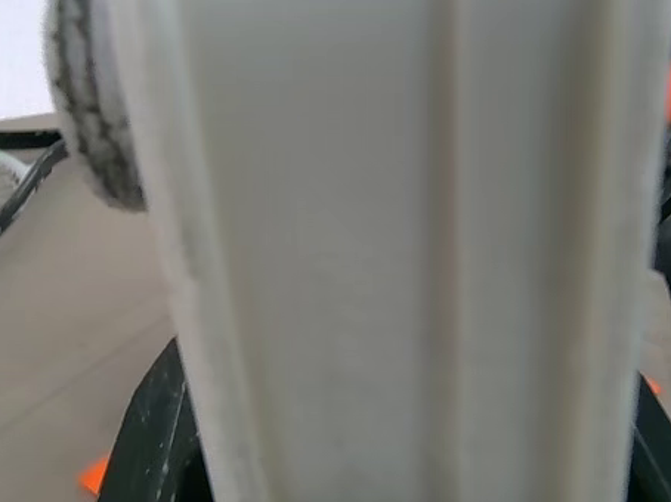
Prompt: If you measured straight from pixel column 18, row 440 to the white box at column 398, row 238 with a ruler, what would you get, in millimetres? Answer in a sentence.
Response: distance from pixel column 18, row 440 to the white box at column 398, row 238 is roughly 311 mm

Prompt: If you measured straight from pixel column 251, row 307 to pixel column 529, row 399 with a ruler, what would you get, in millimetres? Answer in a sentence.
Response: distance from pixel column 251, row 307 to pixel column 529, row 399 is roughly 31 mm

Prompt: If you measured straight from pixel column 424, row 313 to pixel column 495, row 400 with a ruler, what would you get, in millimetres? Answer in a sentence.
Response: distance from pixel column 424, row 313 to pixel column 495, row 400 is roughly 13 mm

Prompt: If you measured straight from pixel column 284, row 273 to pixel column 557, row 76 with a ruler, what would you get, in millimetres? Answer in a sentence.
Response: distance from pixel column 284, row 273 to pixel column 557, row 76 is roughly 32 mm

